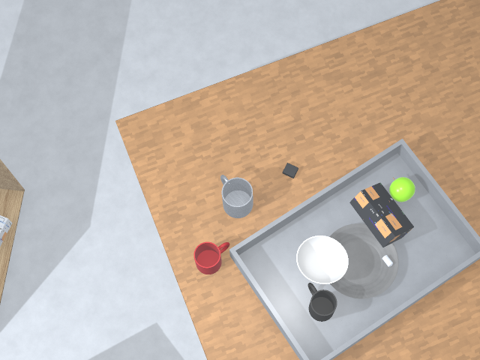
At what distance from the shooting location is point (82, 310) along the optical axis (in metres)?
3.016

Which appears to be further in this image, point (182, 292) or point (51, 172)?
point (51, 172)

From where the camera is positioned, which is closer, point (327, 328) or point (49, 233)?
point (327, 328)

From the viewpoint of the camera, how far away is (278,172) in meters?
2.500

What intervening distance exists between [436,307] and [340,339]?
0.285 meters

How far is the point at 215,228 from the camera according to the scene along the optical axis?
2.445 meters

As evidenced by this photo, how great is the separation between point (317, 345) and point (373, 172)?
1.759 feet

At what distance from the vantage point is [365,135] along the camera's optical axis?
2.534 meters

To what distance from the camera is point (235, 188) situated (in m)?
2.461

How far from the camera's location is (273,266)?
2402 millimetres

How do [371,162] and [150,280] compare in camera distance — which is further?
[150,280]

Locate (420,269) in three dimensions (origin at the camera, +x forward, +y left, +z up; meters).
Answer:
(2.392, -0.511, -0.254)

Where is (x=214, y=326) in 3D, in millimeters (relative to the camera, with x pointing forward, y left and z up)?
(2351, 72, -409)

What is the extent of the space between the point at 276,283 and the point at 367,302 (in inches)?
10.28

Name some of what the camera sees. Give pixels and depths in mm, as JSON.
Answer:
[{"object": "plate", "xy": [364, 262], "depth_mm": 2397}]

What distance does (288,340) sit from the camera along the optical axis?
7.545 feet

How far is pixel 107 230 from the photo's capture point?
10.213ft

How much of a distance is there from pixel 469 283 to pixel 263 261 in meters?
0.585
